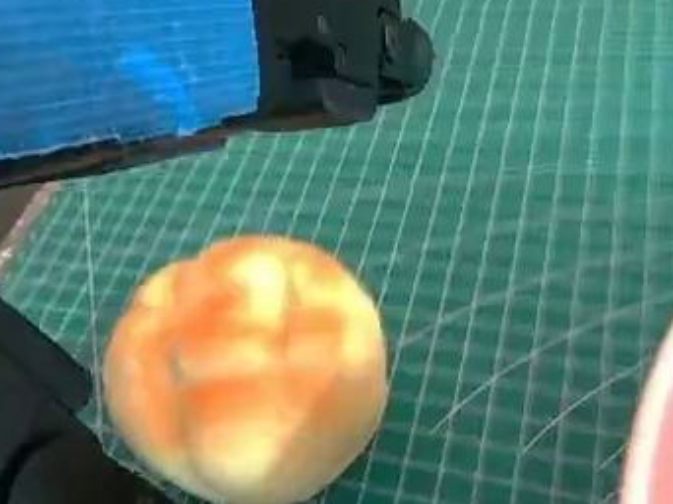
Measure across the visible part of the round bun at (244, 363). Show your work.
Actual size ≈ 7.5 cm
Edge pixels: (154, 273), (347, 467)
Size in pixels = √((347 − 154)² + (467 − 273)²) = 274 px
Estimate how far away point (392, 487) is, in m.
0.21
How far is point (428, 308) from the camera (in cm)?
24.1
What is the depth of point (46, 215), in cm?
30.7
